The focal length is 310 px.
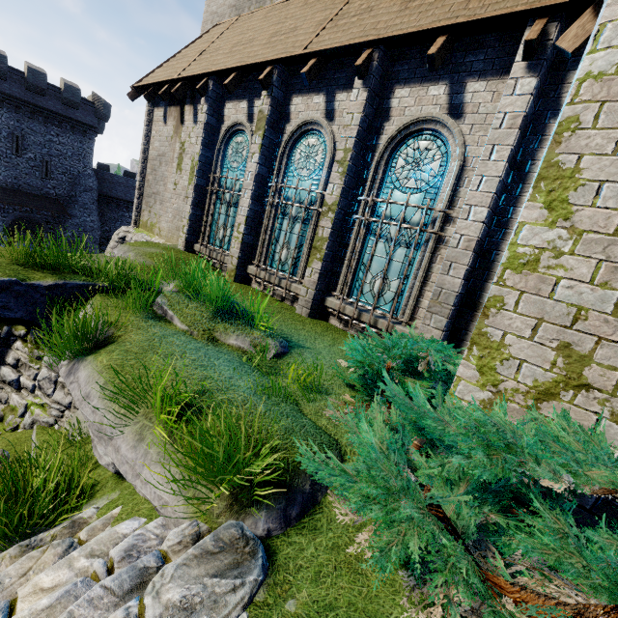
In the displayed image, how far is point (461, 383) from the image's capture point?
9.95 feet

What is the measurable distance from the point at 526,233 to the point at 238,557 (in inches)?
136

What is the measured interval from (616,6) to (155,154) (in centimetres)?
1429

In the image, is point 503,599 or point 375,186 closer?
point 503,599

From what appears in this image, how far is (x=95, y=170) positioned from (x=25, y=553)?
4234cm

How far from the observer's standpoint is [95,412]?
340 centimetres

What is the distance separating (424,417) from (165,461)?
2.37m

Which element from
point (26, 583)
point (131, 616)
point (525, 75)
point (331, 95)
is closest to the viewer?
point (131, 616)

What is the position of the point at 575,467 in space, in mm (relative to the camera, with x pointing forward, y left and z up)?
(1810, -1564, -930)

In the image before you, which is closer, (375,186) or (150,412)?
(150,412)

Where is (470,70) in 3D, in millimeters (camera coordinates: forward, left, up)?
(5586, -2924, 4303)

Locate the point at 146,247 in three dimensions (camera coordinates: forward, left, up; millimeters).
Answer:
(10000, 5266, 1984)

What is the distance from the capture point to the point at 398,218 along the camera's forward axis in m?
6.56

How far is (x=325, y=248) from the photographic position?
7.12 m

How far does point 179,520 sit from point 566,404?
337 cm

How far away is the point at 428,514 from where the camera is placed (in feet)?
4.94

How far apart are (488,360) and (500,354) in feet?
0.39

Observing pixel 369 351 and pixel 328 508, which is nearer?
pixel 328 508

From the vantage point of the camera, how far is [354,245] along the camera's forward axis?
23.2 ft

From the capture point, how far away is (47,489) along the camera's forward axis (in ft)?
10.7

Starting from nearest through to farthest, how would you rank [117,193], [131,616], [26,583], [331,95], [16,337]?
[131,616] → [26,583] → [16,337] → [331,95] → [117,193]

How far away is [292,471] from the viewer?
2818 millimetres

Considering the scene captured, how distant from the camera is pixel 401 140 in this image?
6.45 meters
